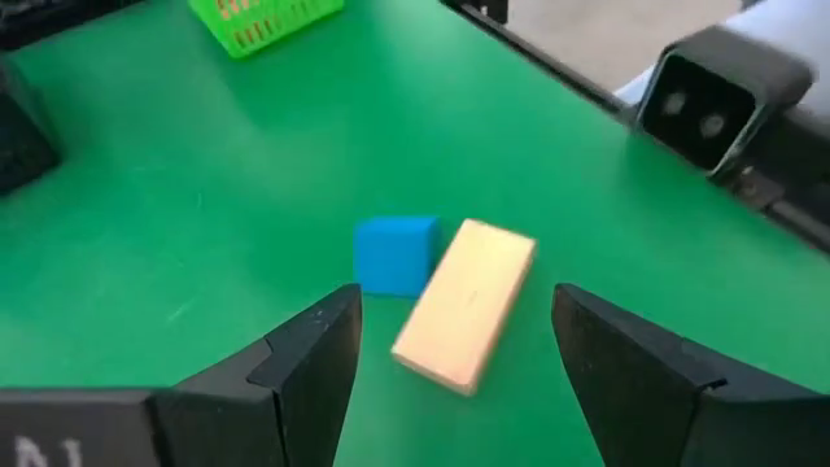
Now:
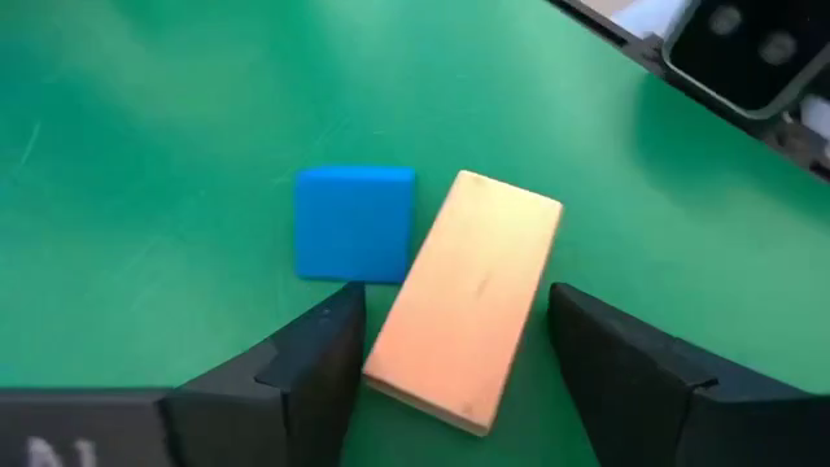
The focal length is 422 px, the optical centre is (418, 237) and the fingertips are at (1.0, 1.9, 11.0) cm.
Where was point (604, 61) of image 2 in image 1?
[600, 126]
